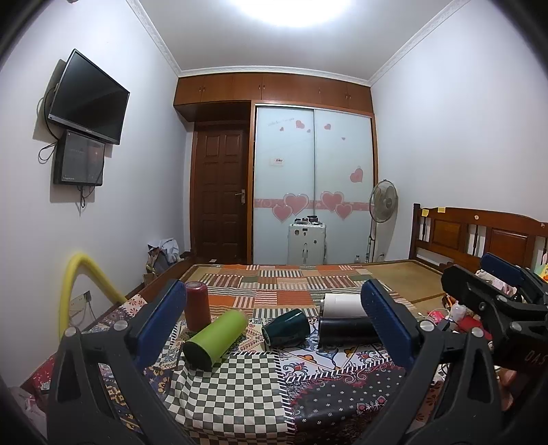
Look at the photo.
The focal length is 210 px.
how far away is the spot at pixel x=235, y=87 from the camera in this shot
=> Approximately 218 cm
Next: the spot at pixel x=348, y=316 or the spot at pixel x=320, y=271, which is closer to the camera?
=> The spot at pixel x=348, y=316
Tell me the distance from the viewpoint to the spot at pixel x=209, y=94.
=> Approximately 216 cm
